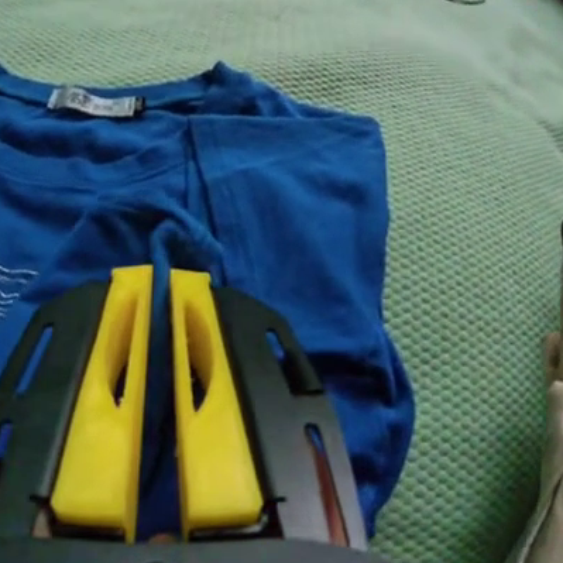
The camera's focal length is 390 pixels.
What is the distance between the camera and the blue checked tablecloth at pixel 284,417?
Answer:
No blue checked tablecloth in view, so I can't say.
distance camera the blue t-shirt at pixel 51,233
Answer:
roughly 8.9 in
